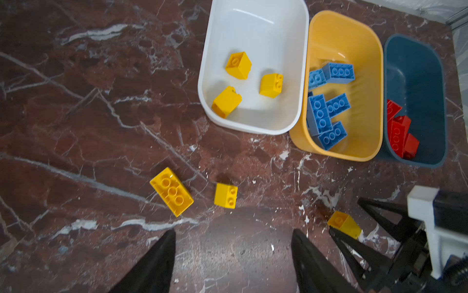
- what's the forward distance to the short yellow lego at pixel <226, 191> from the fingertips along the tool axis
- Approximately 0.140 m.
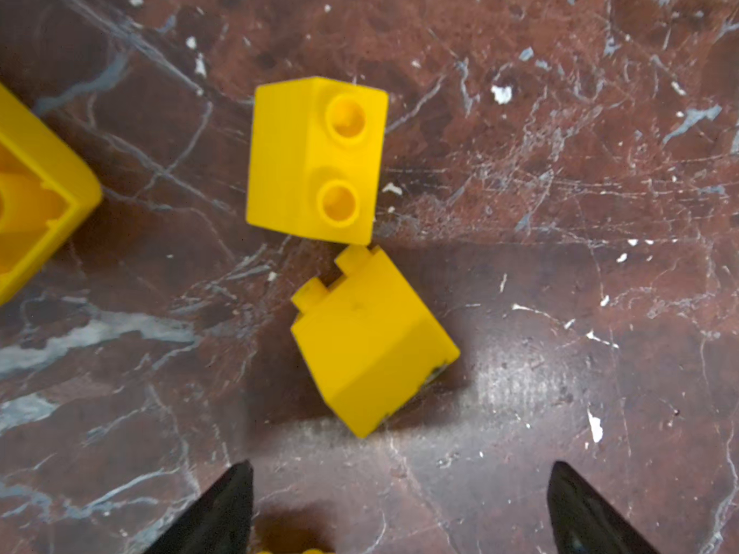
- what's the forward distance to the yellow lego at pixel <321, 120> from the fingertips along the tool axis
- Approximately 0.022 m.
